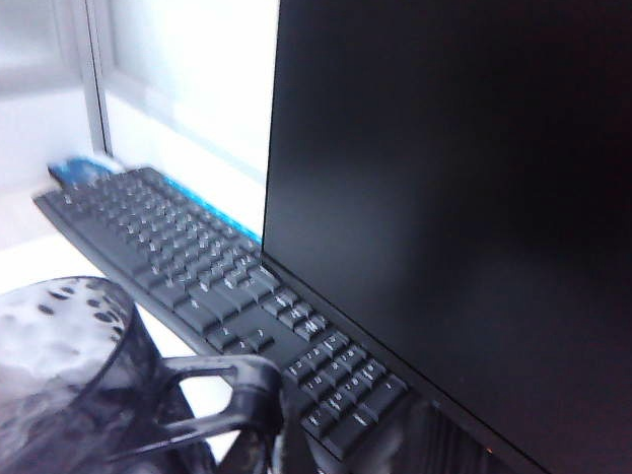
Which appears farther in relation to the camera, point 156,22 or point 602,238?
point 156,22

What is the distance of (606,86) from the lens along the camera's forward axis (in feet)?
0.505

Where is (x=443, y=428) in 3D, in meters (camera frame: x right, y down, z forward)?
(0.084, 0.127, 0.306)

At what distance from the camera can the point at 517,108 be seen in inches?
6.98

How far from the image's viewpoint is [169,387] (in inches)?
4.50

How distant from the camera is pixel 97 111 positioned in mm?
669

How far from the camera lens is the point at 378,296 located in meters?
0.271

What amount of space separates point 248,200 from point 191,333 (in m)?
0.177

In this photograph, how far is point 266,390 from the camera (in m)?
0.103

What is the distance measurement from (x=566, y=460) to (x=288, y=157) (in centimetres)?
21.8

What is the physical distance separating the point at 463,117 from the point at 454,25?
36mm

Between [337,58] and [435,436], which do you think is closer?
[337,58]

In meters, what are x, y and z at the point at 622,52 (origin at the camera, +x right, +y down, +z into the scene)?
(0.098, -0.059, 0.147)

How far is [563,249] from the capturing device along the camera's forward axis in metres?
0.183

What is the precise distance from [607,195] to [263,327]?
0.273 meters

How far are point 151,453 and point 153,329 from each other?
0.310m

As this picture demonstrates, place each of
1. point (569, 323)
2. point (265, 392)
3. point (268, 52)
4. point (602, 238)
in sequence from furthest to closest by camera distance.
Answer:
point (268, 52) → point (569, 323) → point (602, 238) → point (265, 392)

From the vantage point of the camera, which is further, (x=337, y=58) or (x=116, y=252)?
(x=116, y=252)

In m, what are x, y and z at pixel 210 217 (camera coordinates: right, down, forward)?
(-0.116, -0.021, 0.507)

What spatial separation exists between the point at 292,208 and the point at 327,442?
0.153 metres

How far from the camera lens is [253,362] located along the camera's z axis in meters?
0.113

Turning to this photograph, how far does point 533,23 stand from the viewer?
0.164m

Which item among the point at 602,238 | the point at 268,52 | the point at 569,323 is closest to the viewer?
the point at 602,238
